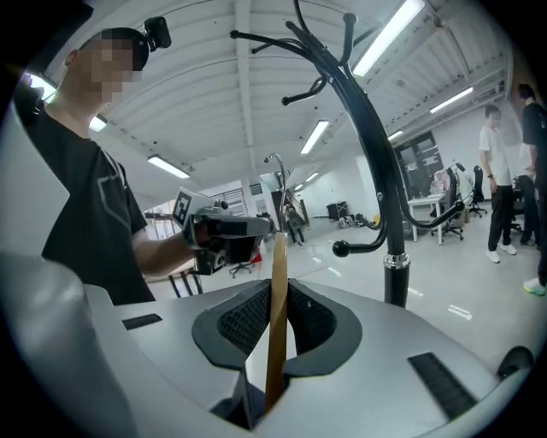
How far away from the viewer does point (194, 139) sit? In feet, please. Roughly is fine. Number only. 6
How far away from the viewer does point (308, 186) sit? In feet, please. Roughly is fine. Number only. 18
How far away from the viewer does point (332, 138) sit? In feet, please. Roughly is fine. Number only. 9
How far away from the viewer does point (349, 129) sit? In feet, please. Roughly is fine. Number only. 9
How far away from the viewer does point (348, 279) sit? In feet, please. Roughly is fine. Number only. 5
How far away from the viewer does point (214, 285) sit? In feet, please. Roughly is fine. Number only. 8
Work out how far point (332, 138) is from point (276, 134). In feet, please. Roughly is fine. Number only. 5
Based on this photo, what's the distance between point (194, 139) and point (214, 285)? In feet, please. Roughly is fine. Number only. 10
